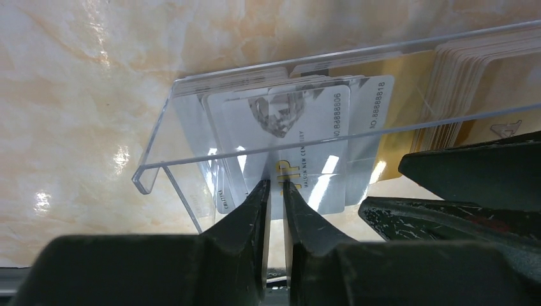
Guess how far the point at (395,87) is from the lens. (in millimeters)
It's about 143 mm away.

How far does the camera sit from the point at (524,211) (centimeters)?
8.2 cm or so.

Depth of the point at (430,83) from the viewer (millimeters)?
140 mm from the camera.

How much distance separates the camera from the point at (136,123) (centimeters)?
Looks like 14.5 cm.

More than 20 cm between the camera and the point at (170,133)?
nope

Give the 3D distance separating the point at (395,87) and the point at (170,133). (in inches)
I'd say 4.6 in.

